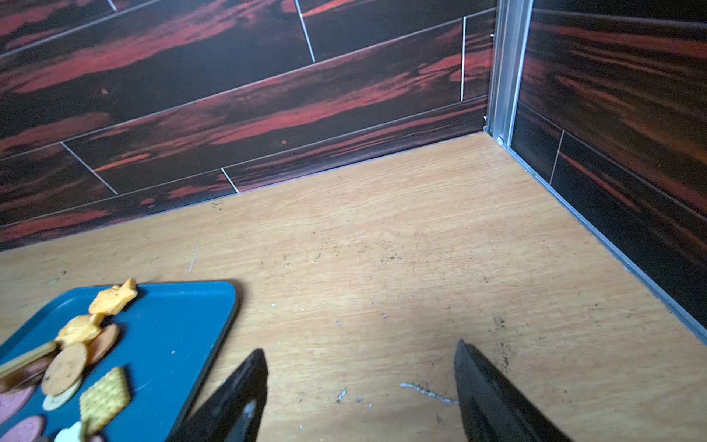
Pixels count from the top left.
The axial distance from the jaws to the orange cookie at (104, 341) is 119 mm.
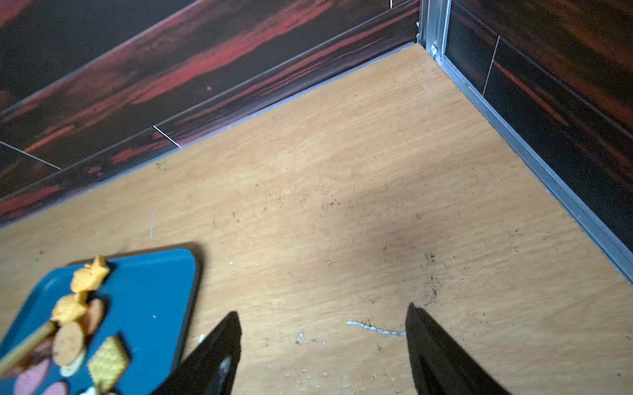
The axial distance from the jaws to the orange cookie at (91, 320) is 115 mm.
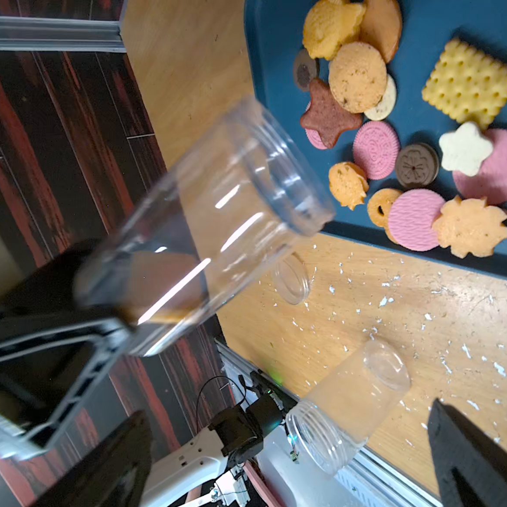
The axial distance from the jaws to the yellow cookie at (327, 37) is 205 mm.
